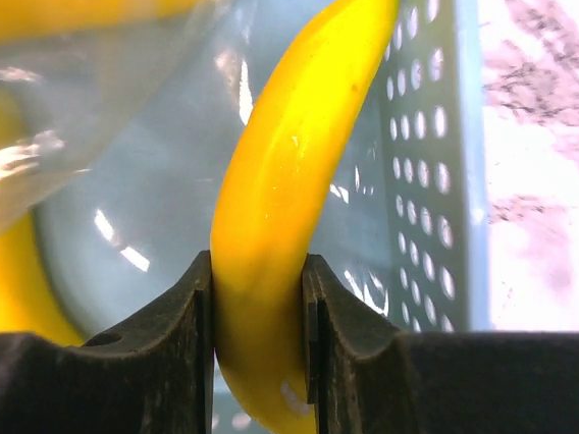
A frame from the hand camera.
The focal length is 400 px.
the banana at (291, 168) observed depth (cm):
11
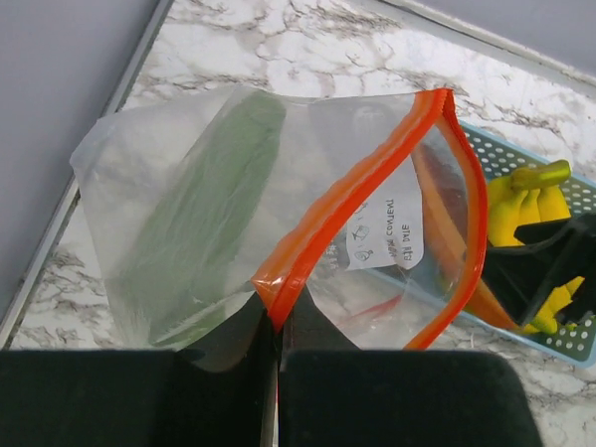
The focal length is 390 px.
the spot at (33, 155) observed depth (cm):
44
